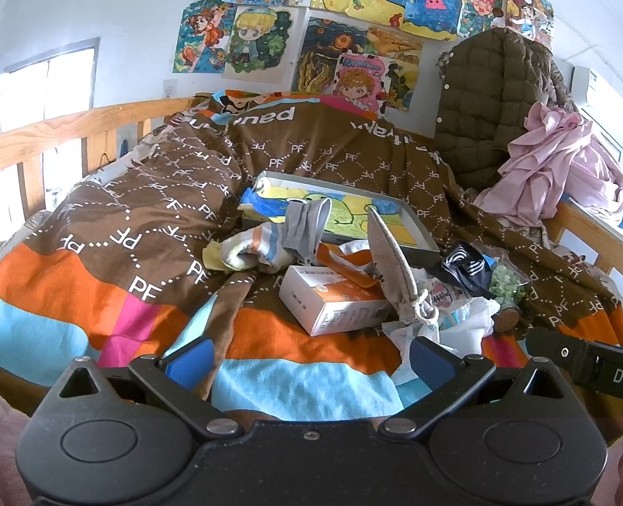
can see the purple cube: nope
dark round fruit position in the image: dark round fruit not visible
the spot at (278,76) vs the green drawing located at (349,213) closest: the green drawing located at (349,213)
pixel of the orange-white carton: (332,299)
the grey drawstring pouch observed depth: 33.7 centimeters
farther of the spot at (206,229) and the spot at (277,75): the spot at (277,75)
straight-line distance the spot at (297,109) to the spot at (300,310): 73.3 centimeters
